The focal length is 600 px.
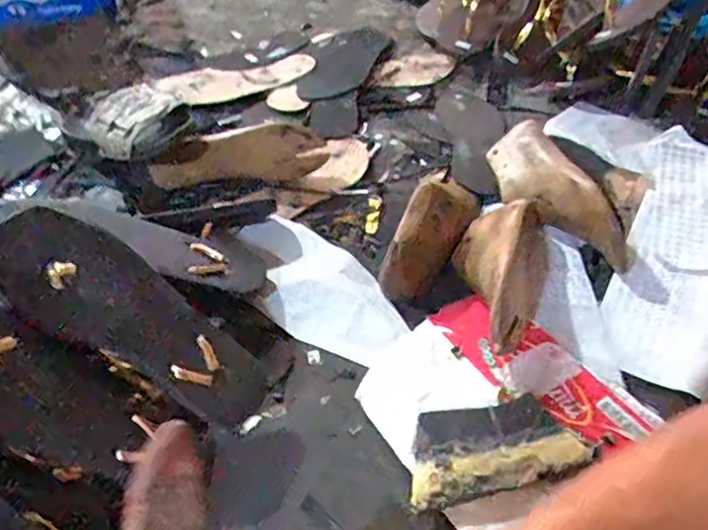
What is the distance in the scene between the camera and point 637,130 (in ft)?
2.78

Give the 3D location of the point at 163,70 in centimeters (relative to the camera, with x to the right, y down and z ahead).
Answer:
(-30.1, -30.7, 95.4)

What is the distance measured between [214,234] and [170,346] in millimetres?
159

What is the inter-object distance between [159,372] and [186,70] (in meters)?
0.59

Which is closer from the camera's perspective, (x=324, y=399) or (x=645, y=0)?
(x=324, y=399)

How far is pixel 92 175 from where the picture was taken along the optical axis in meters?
0.79

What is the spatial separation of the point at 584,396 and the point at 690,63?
2.304ft

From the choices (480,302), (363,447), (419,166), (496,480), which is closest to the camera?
(496,480)

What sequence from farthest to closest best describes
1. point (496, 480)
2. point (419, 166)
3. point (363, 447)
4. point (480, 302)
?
point (419, 166) > point (480, 302) > point (363, 447) > point (496, 480)

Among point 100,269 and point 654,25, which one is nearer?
point 100,269

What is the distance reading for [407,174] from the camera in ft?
2.72

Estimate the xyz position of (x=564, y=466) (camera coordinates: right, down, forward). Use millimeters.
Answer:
(173, 166, 497)

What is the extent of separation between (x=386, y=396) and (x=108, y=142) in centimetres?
46.0

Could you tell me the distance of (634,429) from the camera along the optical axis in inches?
21.36

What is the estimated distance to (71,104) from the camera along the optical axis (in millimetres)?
897

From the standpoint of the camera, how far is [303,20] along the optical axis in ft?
3.67

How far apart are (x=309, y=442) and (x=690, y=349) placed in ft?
1.26

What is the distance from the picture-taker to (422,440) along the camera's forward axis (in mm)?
521

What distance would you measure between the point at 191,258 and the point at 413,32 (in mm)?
681

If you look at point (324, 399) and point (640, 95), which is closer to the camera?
point (324, 399)

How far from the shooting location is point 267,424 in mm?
567

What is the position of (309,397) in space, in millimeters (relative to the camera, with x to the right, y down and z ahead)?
(-42, 128, 579)

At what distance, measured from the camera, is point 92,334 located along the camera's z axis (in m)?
0.53
